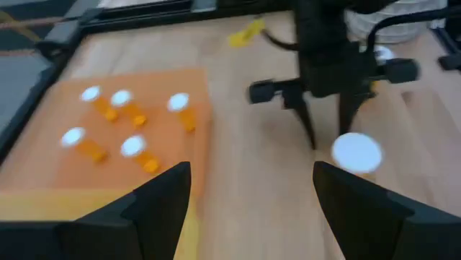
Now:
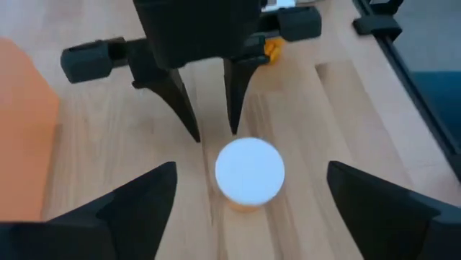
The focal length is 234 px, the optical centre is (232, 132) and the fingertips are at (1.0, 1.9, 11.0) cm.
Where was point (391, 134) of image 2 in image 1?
out of view
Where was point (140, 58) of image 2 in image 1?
[289, 90]
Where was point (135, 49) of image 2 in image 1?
[287, 85]
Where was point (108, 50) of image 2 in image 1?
[274, 85]
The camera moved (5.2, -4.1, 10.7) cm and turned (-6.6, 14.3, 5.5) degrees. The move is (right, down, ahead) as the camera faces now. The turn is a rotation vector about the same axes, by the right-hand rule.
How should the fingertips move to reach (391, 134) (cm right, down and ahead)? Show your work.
In image 1: out of view, so can't triangulate
Depth ≈ 22.9 cm
Right of the camera ≈ 15.8 cm
Down from the camera ≈ 0.3 cm
From the fingertips = (right, down, depth) − fingertips = (15.8, 0.3, 22.9) − (1.0, 1.9, 11.0) = (14.8, -1.6, 11.9) cm
Would closing now pinch that exact spot? no
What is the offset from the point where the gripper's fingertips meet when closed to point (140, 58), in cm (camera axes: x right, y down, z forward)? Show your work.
In image 1: (289, 90)
Lens distortion: small
With the camera's turn undone = (289, 90) rotated by (6.6, -14.3, -5.5) degrees = (225, 60)
Disparity in x = 225 − 140 = 85 px
Pixels from centre = 225 − 232 = -7 px
Depth = (focal length × move right − pixels from centre × move ahead) / disparity = (234 × 5.2 − (-7) × 10.7) / 85 = (1216.8 − (-74.9)) / 85 = 1291.7 / 85 = 15.2 cm
Right of the camera = (x − centre x) × depth / focal length = (140 − 232) × 15.2 / 234 = -6.0 cm
Down from the camera = (y − centre y) × depth / focal length = (58 − 132) × 15.2 / 234 = -4.8 cm
From the fingertips = (right, down, depth) − fingertips = (-6.0, -4.8, 15.2) − (1.0, 1.9, 11.0) = (-7.0, -6.7, 4.2) cm
Would closing now pinch that exact spot? no
